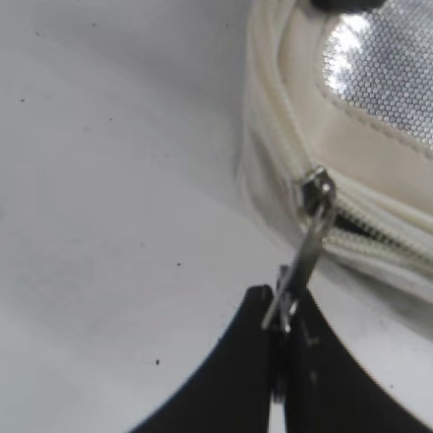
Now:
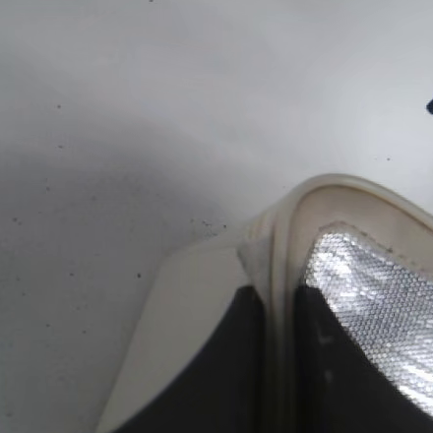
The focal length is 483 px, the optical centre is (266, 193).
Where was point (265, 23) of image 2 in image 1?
out of view
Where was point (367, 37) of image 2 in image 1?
out of view
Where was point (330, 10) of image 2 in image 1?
out of view
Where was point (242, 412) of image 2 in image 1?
on the gripper
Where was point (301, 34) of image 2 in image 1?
out of view
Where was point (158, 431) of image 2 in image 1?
on the gripper
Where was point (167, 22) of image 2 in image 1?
out of view
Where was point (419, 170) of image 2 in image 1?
out of view
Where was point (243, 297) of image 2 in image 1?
on the gripper
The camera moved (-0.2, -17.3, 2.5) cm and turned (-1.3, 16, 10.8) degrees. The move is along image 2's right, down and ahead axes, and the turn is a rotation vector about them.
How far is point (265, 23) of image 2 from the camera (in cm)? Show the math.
Match in image 1: out of view, so can't triangulate
Depth ≈ 28.9 cm
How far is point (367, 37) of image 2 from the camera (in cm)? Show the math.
Match in image 1: out of view, so can't triangulate
Depth ≈ 31.3 cm
